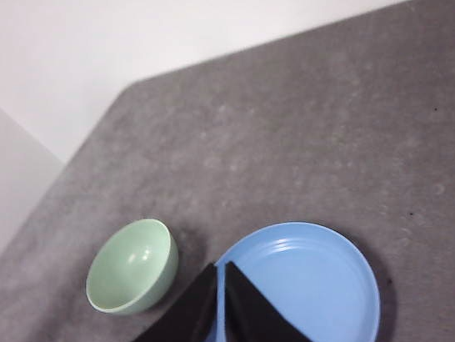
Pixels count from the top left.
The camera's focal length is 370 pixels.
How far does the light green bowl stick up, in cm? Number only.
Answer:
5.3
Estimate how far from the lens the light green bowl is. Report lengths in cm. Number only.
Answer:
54.6
